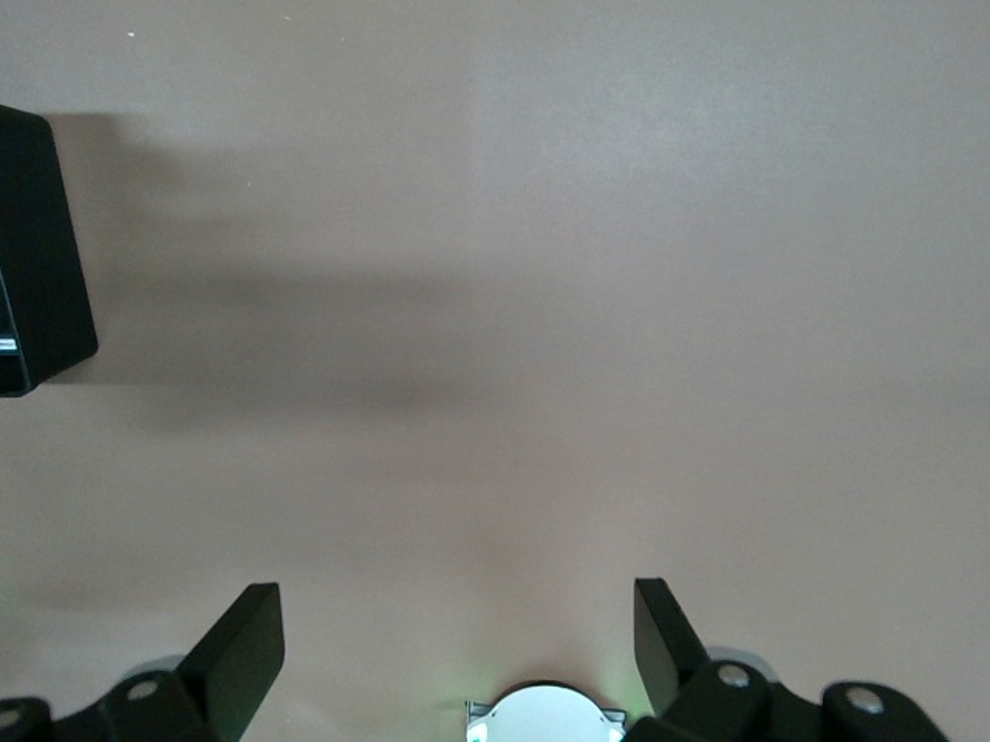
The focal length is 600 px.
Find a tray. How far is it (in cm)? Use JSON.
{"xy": [39, 246], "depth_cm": 51.7}
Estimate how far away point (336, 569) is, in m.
0.66
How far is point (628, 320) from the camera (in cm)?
56.3
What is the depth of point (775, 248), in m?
0.54
